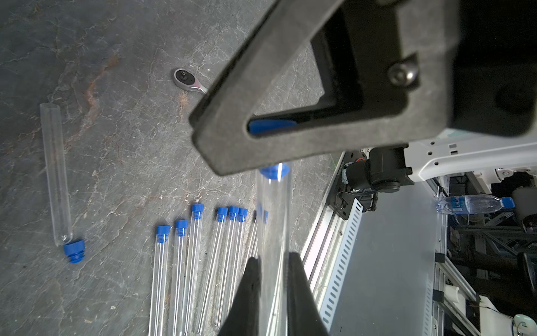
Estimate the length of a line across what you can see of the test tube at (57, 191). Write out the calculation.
Physical span ≈ 15.6 cm
Edges: (49, 103), (63, 244)
Apparent span = √((63 - 49)² + (244 - 103)²) = 142 px
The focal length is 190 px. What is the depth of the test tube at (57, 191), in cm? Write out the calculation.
Distance = focal length · physical span / apparent span = 190 · 15.6 / 142 = 20.9 cm
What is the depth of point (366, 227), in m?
0.476
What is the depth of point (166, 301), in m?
0.242
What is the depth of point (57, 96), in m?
0.228
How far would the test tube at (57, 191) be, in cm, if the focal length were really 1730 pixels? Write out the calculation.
Distance = focal length · physical span / apparent span = 1730 · 15.6 / 142 = 190.1 cm
